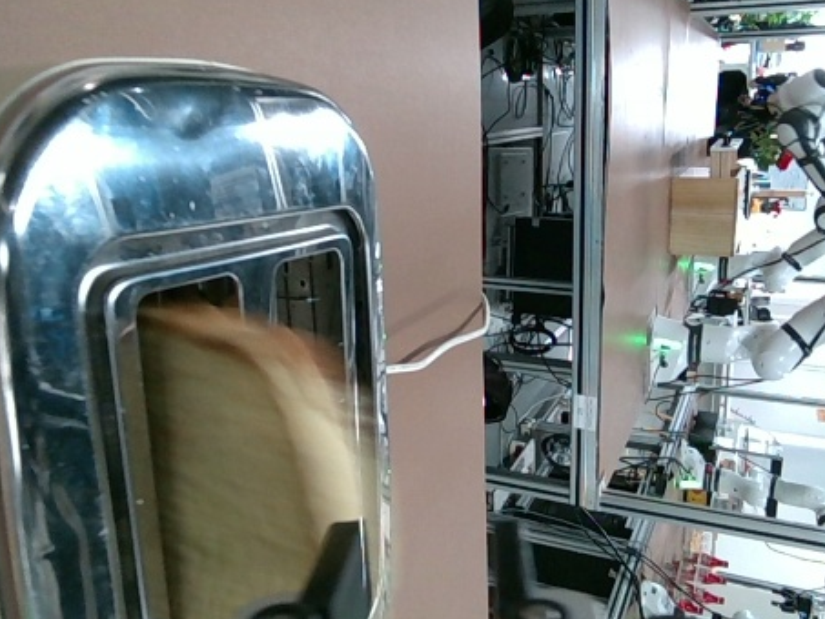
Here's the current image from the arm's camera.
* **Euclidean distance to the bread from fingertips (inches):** 2.0
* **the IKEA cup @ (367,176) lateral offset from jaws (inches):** No IKEA cup in this image.
